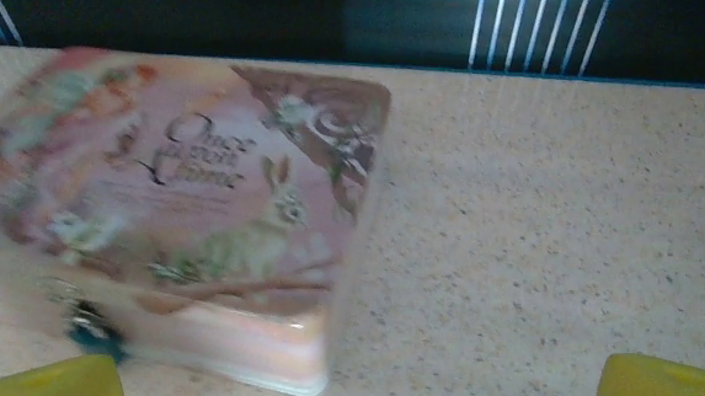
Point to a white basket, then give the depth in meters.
I'd need a view that shows the white basket, and this one doesn't.
